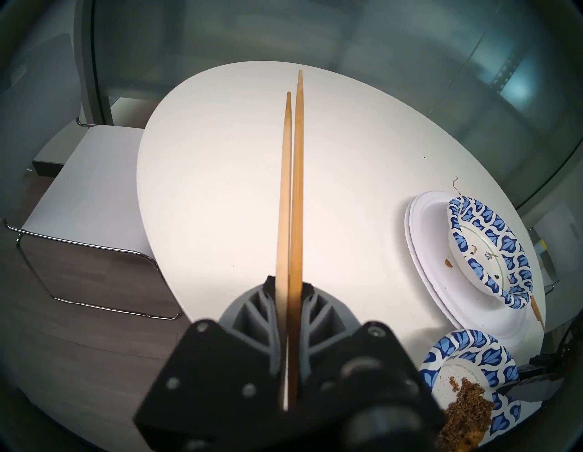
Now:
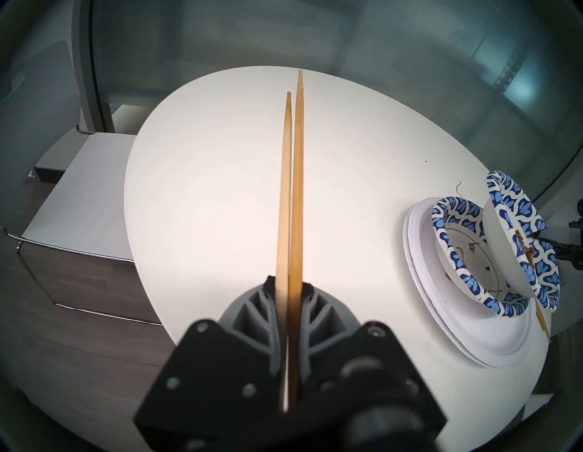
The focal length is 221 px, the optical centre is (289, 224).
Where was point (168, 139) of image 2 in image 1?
[178, 131]
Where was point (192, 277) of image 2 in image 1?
[209, 263]
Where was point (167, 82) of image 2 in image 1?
[167, 76]
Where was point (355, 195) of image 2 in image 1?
[359, 188]
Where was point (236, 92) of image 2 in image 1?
[241, 87]
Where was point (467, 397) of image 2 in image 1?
[468, 379]
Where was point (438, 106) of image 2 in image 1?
[435, 104]
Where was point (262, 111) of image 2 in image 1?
[266, 105]
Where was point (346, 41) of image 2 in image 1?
[346, 39]
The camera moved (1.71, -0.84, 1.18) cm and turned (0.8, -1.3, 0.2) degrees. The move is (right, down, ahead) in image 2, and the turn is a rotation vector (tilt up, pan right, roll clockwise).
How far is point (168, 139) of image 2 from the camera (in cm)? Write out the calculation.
Same point in image 1: (178, 131)
Lens distortion: too large to triangulate
Depth by eye ≈ 28.9 cm
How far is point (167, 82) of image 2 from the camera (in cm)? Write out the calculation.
Same point in image 1: (167, 76)
Lens distortion: too large to triangulate
Depth by eye ≈ 74.3 cm
